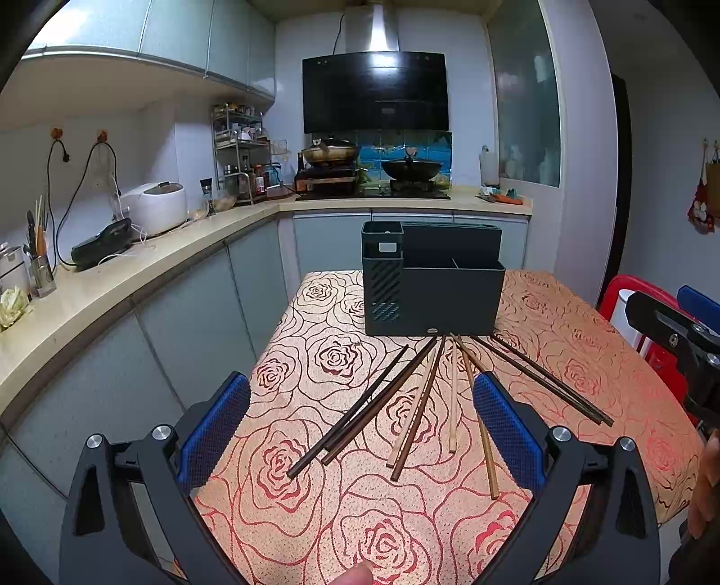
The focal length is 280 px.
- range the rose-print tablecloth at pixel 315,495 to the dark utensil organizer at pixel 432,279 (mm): 302
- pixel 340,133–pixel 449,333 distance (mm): 1549
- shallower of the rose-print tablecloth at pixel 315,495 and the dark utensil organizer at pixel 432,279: rose-print tablecloth
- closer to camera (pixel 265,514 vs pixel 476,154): pixel 265,514
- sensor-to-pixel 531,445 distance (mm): 61
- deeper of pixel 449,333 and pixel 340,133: pixel 340,133
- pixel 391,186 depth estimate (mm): 1398
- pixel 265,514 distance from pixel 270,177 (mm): 1673
